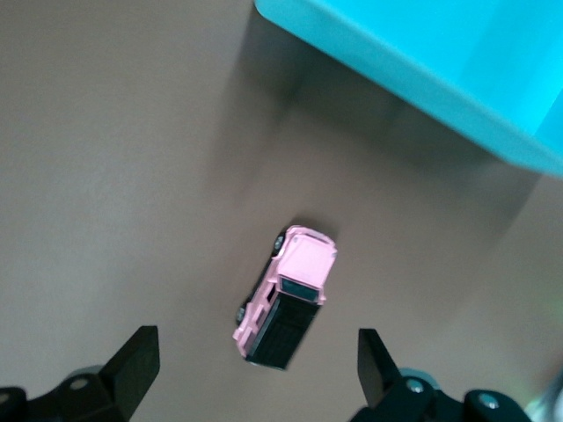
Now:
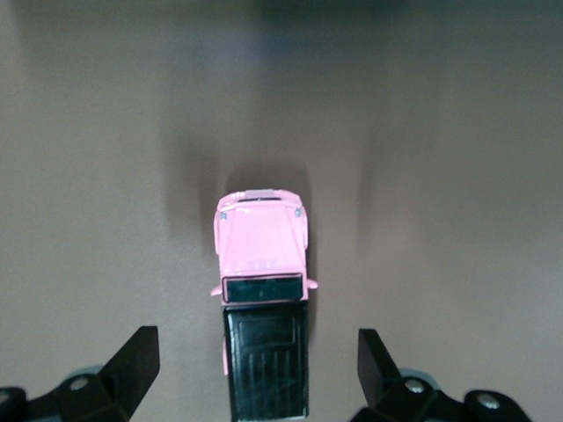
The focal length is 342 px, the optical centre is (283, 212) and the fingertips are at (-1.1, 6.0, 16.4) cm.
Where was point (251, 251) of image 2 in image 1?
[300, 265]
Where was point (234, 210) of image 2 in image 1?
[302, 239]
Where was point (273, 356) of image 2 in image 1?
[288, 329]
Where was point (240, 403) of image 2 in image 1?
[255, 350]
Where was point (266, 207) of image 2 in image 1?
[319, 245]
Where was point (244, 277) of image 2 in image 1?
[290, 278]
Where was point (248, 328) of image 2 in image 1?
[284, 308]
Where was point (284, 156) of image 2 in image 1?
[332, 216]
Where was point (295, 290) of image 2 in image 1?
[313, 297]
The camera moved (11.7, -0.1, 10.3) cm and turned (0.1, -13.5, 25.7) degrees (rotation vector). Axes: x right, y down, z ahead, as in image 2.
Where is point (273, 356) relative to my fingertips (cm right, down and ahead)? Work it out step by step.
Match in image 1: (288, 329)
Lens distortion: small
With the camera's turn undone = (288, 329) rotated by (-0.1, 13.5, -25.7) degrees = (422, 303)
Shift in x = 422 - 273 = 149 px
Pixels from centre = 422 - 283 = 139 px
Depth = (focal length * move right - pixels from centre * move ahead) / shift = (342 * 11.7 - 139 * 10.3) / 149 = (4001.4 - 1431.7) / 149 = 2569.7 / 149 = 17.2 cm
Right of the camera = (x - centre x) * depth / focal length = (273 - 283) * 17.2 / 342 = -0.5 cm
Down from the camera = (y - centre y) * depth / focal length = (356 - 212) * 17.2 / 342 = 7.2 cm
Offset = (right, down, depth) - fingertips = (-0.5, 7.2, 17.2) - (-1.1, 6.0, 16.4) = (0.6, 1.2, 0.8) cm
Would closing now pinch that exact spot? maybe
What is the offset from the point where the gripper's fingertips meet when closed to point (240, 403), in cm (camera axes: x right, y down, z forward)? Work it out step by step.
Match in image 1: (255, 350)
Lens distortion: small
With the camera's turn undone = (255, 350) rotated by (-0.1, 13.5, -25.7) degrees = (399, 335)
Shift in x = 399 - 240 = 159 px
Pixels from centre = 399 - 283 = 116 px
Depth = (focal length * move right - pixels from centre * move ahead) / shift = (342 * 11.7 - 116 * 10.3) / 159 = (4001.4 - 1194.8) / 159 = 2806.6 / 159 = 17.7 cm
Right of the camera = (x - centre x) * depth / focal length = (240 - 283) * 17.7 / 342 = -2.2 cm
Down from the camera = (y - centre y) * depth / focal length = (403 - 212) * 17.7 / 342 = 9.9 cm
Offset = (right, down, depth) - fingertips = (-2.2, 9.9, 17.7) - (-1.1, 6.0, 16.4) = (-1.1, 3.9, 1.3) cm
Would closing now pinch that exact spot? no
